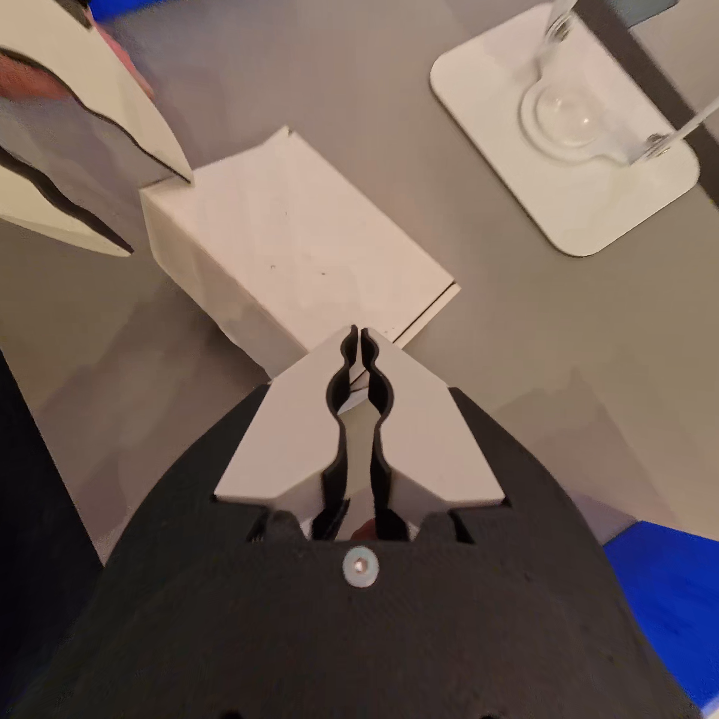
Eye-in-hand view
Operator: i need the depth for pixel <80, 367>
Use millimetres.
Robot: about 220 mm
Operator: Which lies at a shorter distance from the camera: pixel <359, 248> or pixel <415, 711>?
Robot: pixel <415, 711>
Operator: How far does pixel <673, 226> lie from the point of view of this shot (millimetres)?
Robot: about 269 mm
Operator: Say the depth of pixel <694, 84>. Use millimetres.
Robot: about 294 mm
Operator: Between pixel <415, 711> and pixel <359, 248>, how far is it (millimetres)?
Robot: about 178 mm
